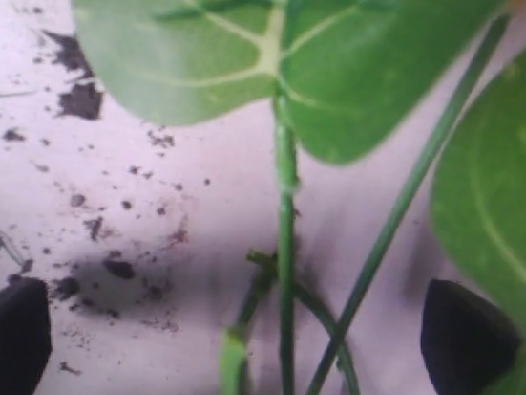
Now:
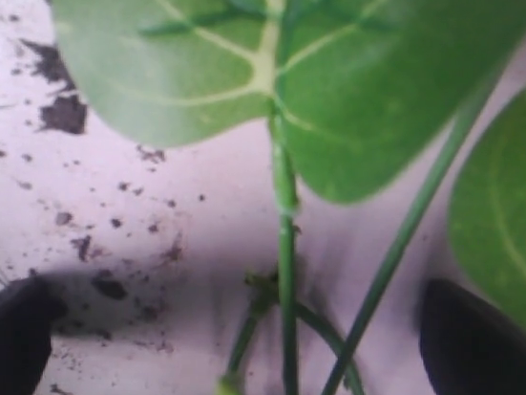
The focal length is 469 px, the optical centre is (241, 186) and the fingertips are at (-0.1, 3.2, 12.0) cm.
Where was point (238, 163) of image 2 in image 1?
[242, 148]
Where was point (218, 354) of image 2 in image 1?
[220, 334]
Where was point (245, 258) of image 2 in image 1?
[247, 240]
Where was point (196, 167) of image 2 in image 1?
[202, 153]
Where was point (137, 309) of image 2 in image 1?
[145, 289]
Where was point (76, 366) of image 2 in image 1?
[85, 344]
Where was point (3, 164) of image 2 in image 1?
[22, 147]
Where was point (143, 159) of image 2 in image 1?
[153, 144]
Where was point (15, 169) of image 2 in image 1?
[34, 153]
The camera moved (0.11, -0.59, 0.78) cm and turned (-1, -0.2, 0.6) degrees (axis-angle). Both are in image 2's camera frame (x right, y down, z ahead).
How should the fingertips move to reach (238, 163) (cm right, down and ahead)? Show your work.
Same point in image 1: (242, 148)
Lens distortion: small
With the camera's turn undone = (242, 148) rotated by (1, 0.2, -0.6) degrees = (243, 140)
Disparity in y = 140 - 163 = -23 px
Pixels from centre = 140 - 186 = -46 px
Depth = (focal length * move down - pixels from centre * move ahead) / disparity = (469 * (-0.59) - (-46) * 0.78) / (-23) = (-276.71 - (-35.88)) / (-23) = -240.83 / (-23) = 10.5 cm
Right of the camera = (x - centre x) * depth / focal length = (238 - 241) * 10.5 / 469 = -0.1 cm
Down from the camera = (y - centre y) * depth / focal length = (163 - 186) * 10.5 / 469 = -0.5 cm
From the fingertips = (right, down, depth) - fingertips = (-0.1, -0.5, 10.5) - (-0.1, 3.2, 12.0) = (0.0, -3.7, -1.5) cm
Between the fingers? no
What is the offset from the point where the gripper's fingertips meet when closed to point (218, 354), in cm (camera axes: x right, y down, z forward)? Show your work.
Same point in image 1: (220, 334)
Lens distortion: small
With the camera's turn undone = (220, 334) rotated by (1, 0.2, -0.6) degrees = (223, 325)
Disparity in y = 325 - 354 = -29 px
Pixels from centre = 325 - 186 = 139 px
Depth = (focal length * move down - pixels from centre * move ahead) / disparity = (469 * (-0.59) - 139 * 0.78) / (-29) = (-276.71 - 108.42) / (-29) = -385.13 / (-29) = 13.3 cm
Right of the camera = (x - centre x) * depth / focal length = (218 - 241) * 13.3 / 469 = -0.7 cm
Down from the camera = (y - centre y) * depth / focal length = (354 - 186) * 13.3 / 469 = 4.8 cm
From the fingertips = (right, down, depth) - fingertips = (-0.7, 4.8, 13.3) - (-0.1, 3.2, 12.0) = (-0.6, 1.6, 1.3) cm
Between the fingers? no
